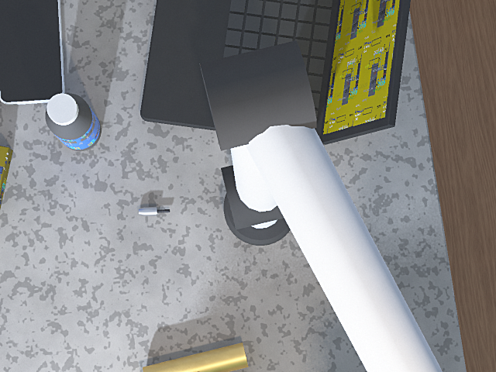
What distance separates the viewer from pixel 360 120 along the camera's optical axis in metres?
1.333

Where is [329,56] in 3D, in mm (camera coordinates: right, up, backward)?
(90, 143, -1451)

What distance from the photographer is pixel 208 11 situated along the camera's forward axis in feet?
4.781

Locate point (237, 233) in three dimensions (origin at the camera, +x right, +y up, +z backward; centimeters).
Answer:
(-1.1, -5.1, -140.9)

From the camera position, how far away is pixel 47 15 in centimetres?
146.1

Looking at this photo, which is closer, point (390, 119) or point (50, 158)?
point (390, 119)

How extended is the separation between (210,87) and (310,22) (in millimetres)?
624

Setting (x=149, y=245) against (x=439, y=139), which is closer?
(x=149, y=245)

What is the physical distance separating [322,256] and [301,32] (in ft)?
2.004

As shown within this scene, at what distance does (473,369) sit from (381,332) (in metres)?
1.338

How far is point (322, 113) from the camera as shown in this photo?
1.444 meters

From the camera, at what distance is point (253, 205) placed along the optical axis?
3.942 feet

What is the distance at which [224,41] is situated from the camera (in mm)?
1454

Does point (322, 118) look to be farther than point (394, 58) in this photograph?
Yes

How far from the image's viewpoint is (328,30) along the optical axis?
1455 mm

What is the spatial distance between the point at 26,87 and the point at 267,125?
650 millimetres

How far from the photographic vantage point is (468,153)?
7.293ft

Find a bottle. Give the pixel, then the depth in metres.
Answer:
(73,122), 1.329 metres
